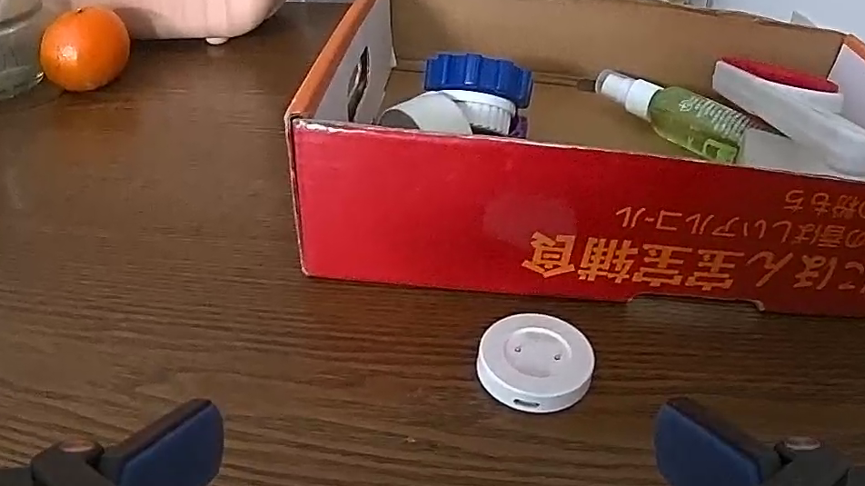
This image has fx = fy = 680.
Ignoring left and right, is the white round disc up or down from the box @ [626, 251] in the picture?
down

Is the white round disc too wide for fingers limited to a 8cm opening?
No

